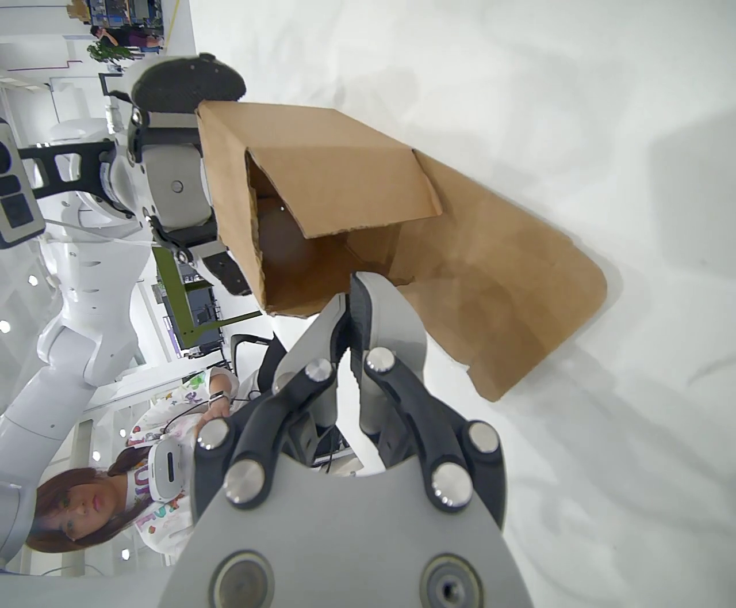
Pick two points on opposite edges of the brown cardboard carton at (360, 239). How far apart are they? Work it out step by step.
Actual size ~ 18.0 cm
Opposite edges: (204, 163), (564, 339)
Apparent size = sqrt((564 - 204)**2 + (339 - 163)**2) = 401 px
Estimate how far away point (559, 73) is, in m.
0.075
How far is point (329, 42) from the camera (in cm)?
15.9
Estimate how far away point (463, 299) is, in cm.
12.8
